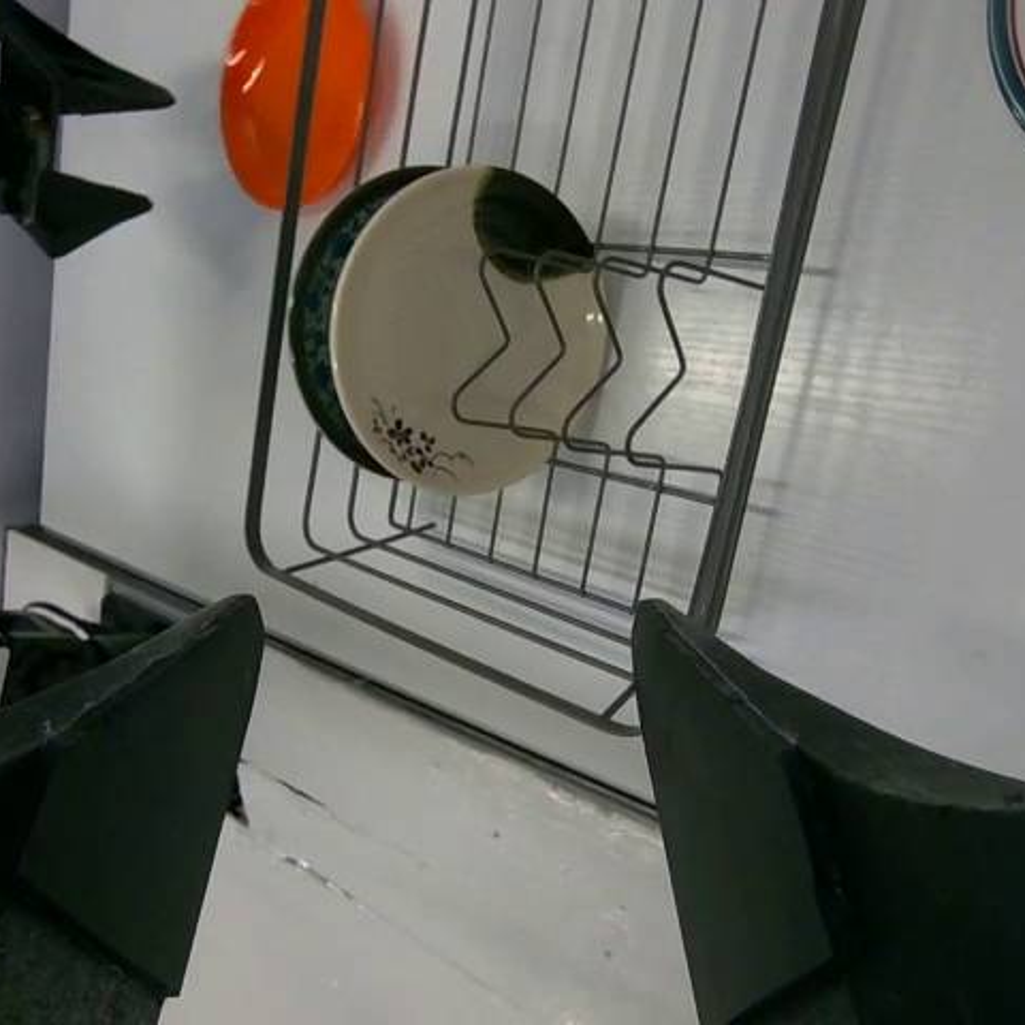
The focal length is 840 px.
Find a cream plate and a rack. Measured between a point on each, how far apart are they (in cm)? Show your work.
Cream plate: pixel (417, 321), depth ≈ 36.8 cm
Rack: pixel (635, 511), depth ≈ 42.5 cm
Difference in the image plane ≈ 13.5 cm
Depth difference = 42.5 - 36.8 = 5.7 cm
Distance = √(difference in the image plane² + depth difference²) = √(13.5² + 5.7²) = 14.7 cm
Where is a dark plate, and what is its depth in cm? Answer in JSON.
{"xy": [325, 255], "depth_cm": 36.0}
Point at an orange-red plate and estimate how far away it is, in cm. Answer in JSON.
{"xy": [265, 54], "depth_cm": 57.9}
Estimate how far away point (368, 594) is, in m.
0.546
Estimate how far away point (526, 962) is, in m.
0.477
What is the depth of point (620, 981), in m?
0.440
